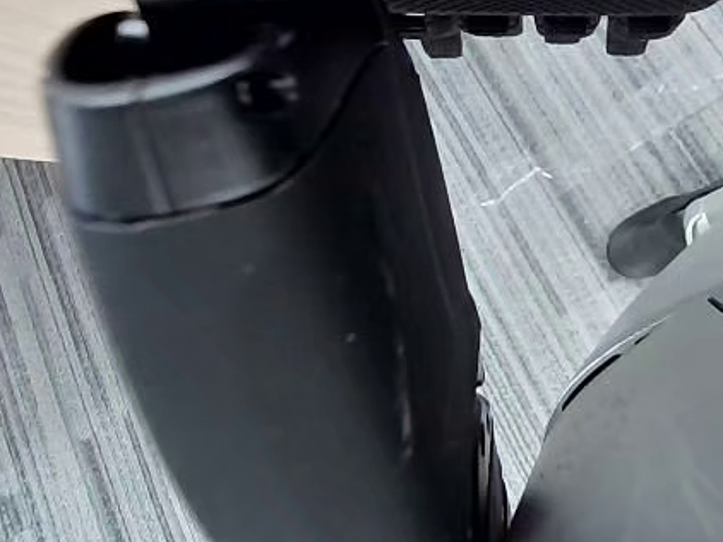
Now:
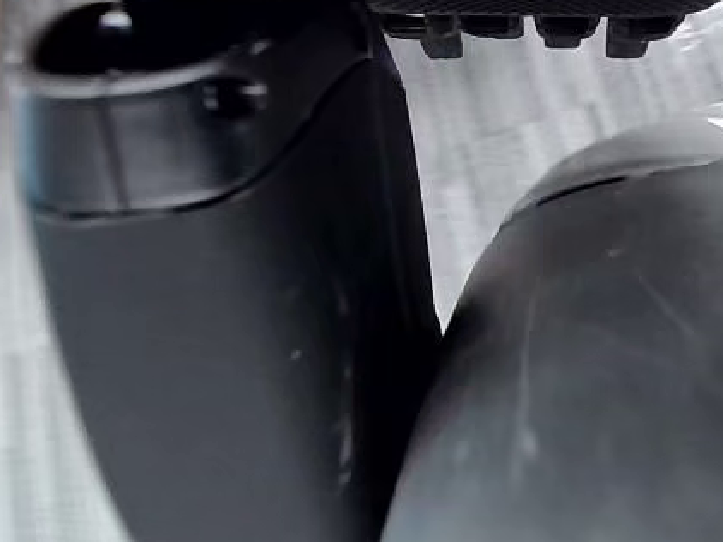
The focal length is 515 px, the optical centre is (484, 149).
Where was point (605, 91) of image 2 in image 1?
hidden
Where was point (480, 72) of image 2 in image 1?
hidden
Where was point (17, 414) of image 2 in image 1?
out of view
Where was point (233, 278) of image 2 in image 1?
moved
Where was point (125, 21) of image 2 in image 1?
on the gripper
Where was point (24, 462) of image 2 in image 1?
out of view
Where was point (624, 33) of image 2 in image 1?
on the gripper
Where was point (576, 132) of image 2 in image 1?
hidden
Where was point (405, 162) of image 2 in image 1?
on the gripper
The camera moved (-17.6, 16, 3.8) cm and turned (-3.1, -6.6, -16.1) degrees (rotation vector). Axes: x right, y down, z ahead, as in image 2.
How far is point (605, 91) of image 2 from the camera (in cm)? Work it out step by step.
Match in image 1: hidden, so can't triangulate
Estimated depth ≈ 62.8 cm
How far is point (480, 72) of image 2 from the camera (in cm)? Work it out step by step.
Match in image 1: hidden, so can't triangulate
Estimated depth ≈ 68.4 cm
